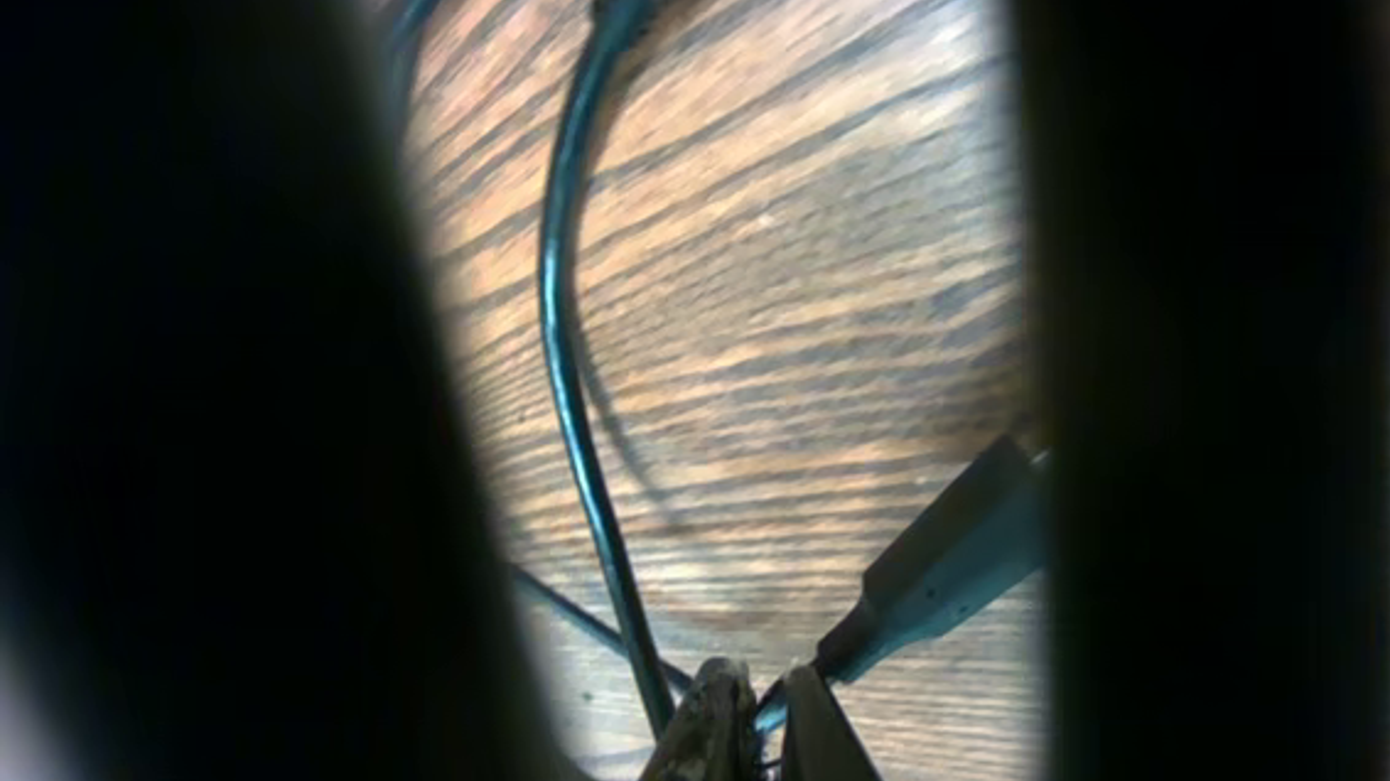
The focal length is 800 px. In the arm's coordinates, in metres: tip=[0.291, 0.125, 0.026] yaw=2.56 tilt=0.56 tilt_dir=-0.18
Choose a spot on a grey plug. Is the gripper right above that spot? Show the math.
Grey plug: at (956, 563)
Spot straight below the gripper: (899, 517)
Offset right in the image ≈ 0.011 m
Offset up in the image ≈ 0.000 m
Image right, in the arm's axes = (cos(yaw), sin(yaw)) = (cos(2.56), sin(2.56)) = (-0.836, 0.549)
Image up, in the arm's axes = (-sin(yaw), cos(yaw)) = (-0.549, -0.836)
Move = offset right × image right + offset up × image up = 0.011 × (-0.836, 0.549) + 0.000 × (-0.549, -0.836) = (-0.009, 0.006) m
New position = tip + move = (0.291, 0.125) + (-0.009, 0.006) = (0.282, 0.131) m
Length of the move = √((-0.009)² + 0.006²) = 0.011 m
Lined up (within 0.02 m)? 0.011 < 0.02, so yes
